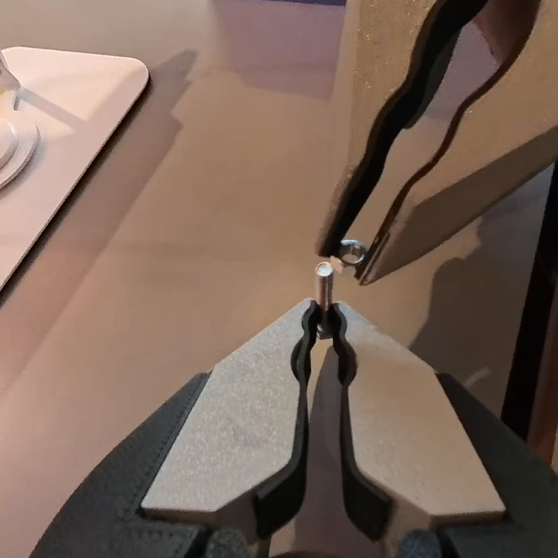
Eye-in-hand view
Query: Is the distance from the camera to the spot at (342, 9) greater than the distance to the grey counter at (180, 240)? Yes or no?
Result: Yes.
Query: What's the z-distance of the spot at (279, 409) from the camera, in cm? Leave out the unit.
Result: 8.1
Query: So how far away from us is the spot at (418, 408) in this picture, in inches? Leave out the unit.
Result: 3.1
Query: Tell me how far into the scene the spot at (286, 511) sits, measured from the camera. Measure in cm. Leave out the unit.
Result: 6.8
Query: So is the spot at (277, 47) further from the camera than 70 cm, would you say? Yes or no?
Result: No.
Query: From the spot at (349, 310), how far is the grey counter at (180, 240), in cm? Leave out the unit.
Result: 13.3
